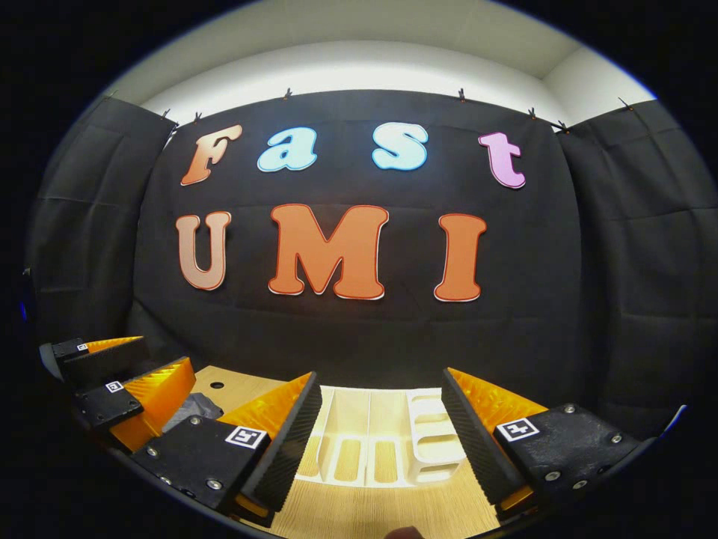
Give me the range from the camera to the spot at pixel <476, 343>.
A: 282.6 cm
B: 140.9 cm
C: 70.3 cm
C: 70.3 cm
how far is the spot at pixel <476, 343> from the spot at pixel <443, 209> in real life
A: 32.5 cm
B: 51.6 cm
B: 51.6 cm
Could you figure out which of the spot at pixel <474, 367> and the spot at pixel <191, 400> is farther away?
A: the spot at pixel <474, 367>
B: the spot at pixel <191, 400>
A: the spot at pixel <474, 367>
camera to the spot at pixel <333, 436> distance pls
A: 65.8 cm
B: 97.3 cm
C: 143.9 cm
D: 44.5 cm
D: 44.5 cm
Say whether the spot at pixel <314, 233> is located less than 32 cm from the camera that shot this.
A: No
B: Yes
A: No
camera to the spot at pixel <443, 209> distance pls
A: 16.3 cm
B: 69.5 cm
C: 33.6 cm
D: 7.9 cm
B: 69.5 cm
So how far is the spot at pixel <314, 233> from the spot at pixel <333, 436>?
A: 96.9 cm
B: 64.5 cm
B: 64.5 cm
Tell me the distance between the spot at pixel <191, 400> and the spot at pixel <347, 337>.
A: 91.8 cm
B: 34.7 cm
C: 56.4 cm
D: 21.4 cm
C: 56.4 cm
